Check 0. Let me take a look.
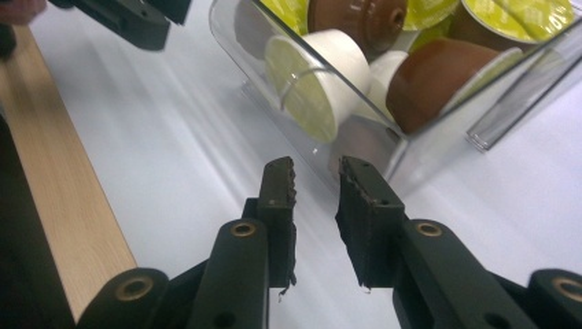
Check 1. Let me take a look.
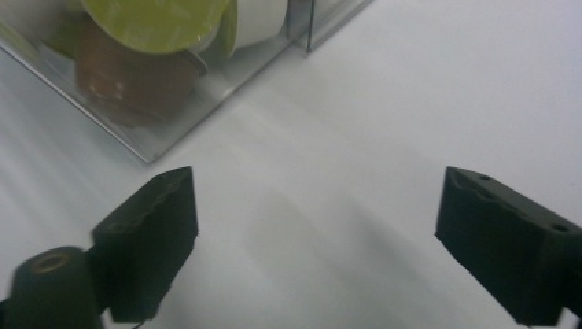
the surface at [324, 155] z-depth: 0.141m
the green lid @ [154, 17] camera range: 0.090m
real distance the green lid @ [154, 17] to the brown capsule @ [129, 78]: 0.027m
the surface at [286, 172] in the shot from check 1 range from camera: 0.137m
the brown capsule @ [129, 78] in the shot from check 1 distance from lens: 0.107m
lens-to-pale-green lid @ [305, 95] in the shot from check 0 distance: 0.128m
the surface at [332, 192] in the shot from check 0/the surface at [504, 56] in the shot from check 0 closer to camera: the surface at [504, 56] in the shot from check 0
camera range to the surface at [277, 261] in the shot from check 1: 0.120m
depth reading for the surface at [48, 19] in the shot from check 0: 0.283m
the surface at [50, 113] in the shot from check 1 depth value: 0.149m
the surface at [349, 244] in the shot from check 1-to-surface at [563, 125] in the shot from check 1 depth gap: 0.027m
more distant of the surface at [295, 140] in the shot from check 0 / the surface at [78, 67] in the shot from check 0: the surface at [78, 67] in the shot from check 0
